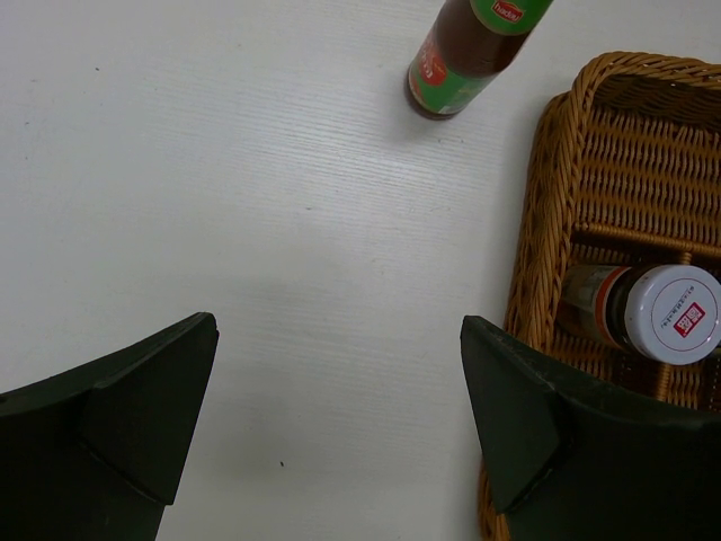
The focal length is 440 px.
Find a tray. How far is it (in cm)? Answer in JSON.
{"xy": [624, 188], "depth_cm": 36.1}
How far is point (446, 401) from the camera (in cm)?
35.8
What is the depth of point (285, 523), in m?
0.349
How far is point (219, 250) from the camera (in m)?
0.336
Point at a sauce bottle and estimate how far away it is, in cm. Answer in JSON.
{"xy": [477, 36], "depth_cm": 23.2}
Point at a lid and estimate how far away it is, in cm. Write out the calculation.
Position in the image: (671, 307)
Edges: (672, 265), (672, 363)
Size in pixels = 363 − 265 = 98 px
Physical size ≈ 6.0 cm
Depth = focal length × physical size / size in pixels = 440 × 6.0 / 98 = 26.9 cm
